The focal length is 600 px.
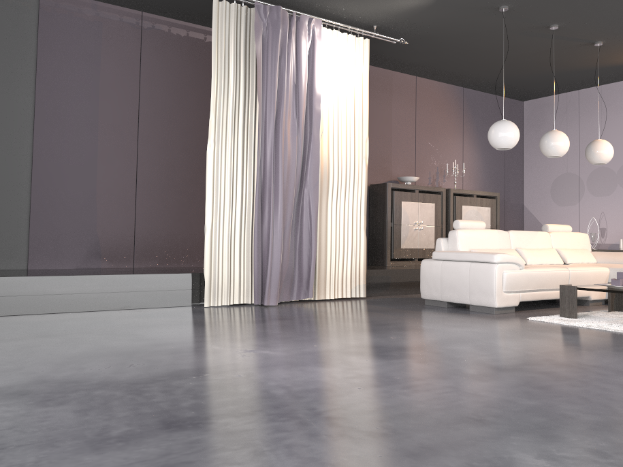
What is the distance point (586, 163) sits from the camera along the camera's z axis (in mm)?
9036

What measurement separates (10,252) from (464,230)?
4342mm

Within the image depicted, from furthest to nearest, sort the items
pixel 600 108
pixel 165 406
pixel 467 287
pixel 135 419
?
pixel 600 108 → pixel 467 287 → pixel 165 406 → pixel 135 419

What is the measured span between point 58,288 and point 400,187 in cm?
447

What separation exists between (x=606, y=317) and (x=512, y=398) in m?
3.13

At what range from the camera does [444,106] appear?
8904mm

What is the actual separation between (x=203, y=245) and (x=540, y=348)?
4064mm

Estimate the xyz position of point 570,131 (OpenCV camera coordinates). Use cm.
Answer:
(403, -158, 925)

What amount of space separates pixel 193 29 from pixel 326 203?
248cm

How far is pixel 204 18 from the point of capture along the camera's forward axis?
21.2 feet

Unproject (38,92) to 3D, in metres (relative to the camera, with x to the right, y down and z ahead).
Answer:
(-2.61, -1.35, 5.75)

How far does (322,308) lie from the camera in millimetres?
5574

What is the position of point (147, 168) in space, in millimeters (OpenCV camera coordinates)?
(-1727, -686, 6355)

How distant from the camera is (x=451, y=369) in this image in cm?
298

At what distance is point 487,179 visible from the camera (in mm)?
9452

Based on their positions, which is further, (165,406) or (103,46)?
(103,46)

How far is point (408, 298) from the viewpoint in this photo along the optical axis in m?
6.62

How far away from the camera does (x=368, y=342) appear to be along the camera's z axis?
12.2 ft

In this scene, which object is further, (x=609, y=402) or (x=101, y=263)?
(x=101, y=263)

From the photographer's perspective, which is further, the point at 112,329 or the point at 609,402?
the point at 112,329

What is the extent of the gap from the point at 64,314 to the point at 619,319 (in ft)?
14.7

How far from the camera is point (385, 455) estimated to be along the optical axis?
5.89ft

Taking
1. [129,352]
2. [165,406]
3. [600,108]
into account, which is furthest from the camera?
[600,108]
